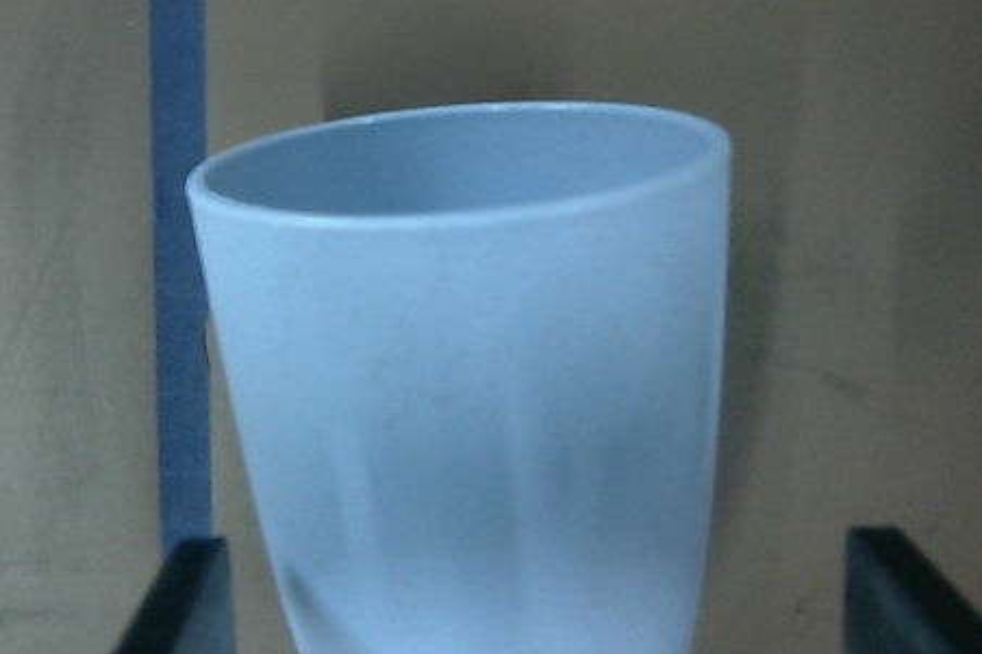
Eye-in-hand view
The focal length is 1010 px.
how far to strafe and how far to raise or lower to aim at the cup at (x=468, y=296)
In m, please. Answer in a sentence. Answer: Move 0.010 metres to the left and 0.049 metres up.
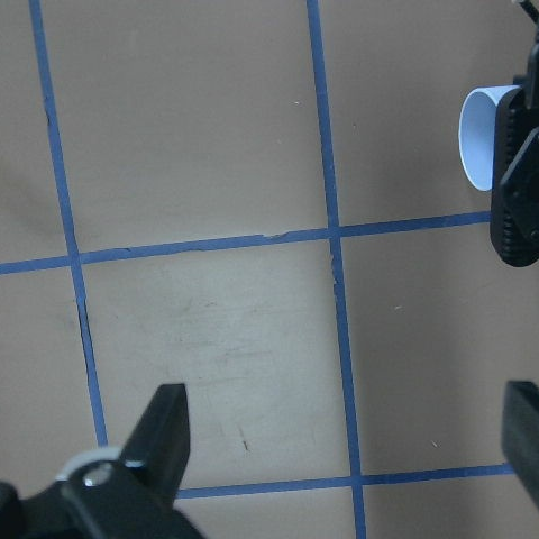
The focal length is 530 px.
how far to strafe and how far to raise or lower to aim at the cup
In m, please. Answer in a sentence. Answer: Move 0.117 metres to the right and 0.103 metres up.
